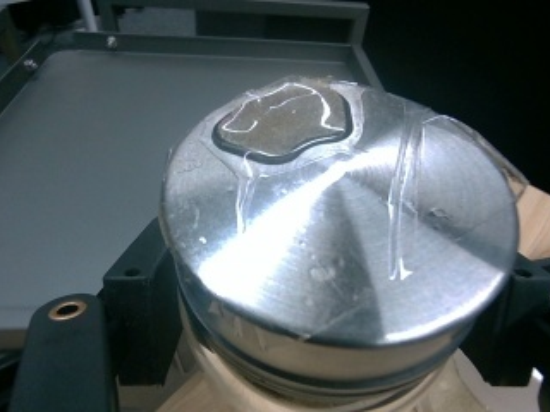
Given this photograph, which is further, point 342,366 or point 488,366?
point 488,366

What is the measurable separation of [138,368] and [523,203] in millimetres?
506

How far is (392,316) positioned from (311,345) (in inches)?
0.49

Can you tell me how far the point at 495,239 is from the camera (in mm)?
63

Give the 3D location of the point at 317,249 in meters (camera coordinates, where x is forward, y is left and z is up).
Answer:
(0.060, -0.007, -0.007)

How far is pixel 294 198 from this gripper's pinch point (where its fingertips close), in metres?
0.049

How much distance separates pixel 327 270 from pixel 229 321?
17 mm

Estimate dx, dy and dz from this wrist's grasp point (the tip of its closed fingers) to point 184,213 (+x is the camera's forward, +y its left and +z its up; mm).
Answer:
(-49, 25, 6)

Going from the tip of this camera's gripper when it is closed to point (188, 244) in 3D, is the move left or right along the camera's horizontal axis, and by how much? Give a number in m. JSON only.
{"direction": "left", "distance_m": 0.024}

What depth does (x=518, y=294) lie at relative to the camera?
0.072 metres

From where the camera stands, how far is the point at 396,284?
5.7cm

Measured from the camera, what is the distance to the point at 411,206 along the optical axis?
0.218 ft

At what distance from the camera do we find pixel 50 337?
0.196 feet

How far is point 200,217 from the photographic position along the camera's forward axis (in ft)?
0.209

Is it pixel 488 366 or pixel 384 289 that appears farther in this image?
pixel 488 366

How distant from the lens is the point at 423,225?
2.53 inches

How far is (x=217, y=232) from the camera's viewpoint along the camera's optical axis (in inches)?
2.44

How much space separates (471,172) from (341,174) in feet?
0.087

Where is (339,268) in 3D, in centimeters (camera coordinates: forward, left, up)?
(5.8, -1.0, -1.0)

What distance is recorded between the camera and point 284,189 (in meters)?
0.067

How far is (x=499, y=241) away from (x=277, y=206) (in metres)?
0.038

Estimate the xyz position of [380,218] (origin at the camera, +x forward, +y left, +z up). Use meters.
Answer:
(0.064, -0.018, -0.002)

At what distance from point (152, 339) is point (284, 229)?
37 mm
